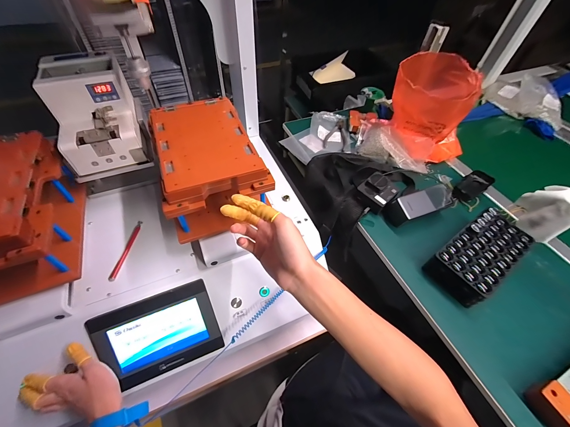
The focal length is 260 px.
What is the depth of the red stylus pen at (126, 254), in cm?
53.0
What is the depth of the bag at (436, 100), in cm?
65.6
